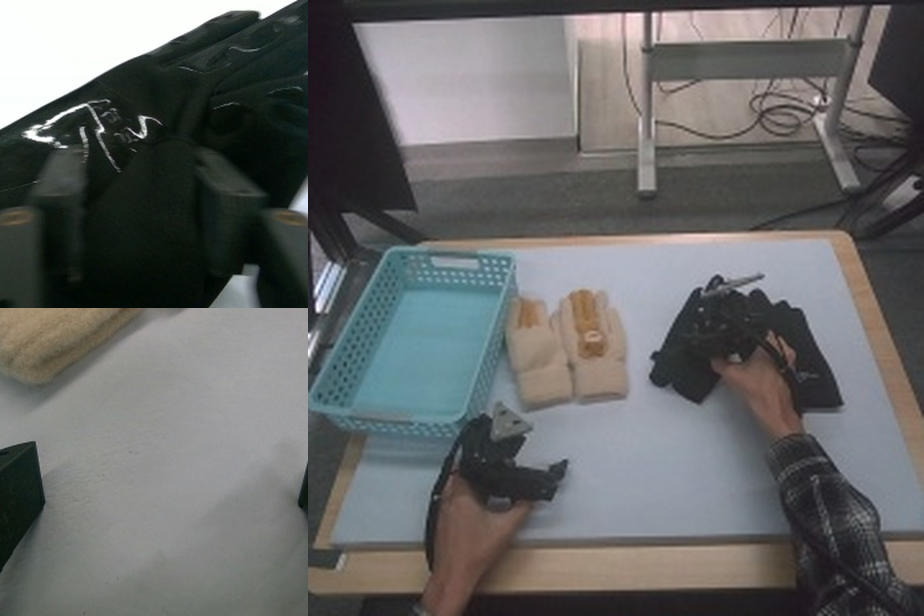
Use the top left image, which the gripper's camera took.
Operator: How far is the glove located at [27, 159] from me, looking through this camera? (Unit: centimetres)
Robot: Approximately 9.5 centimetres.
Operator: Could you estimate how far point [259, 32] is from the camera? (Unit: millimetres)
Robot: 133 millimetres from the camera.
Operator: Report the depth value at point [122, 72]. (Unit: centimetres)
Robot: Point [122, 72] sits about 11.9 centimetres away.
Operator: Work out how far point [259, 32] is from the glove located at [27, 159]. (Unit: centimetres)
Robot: It comes to 11.1 centimetres.
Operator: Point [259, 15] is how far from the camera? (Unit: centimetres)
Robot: I'd say 14.8 centimetres.
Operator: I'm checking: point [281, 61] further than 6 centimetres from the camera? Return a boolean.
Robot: true
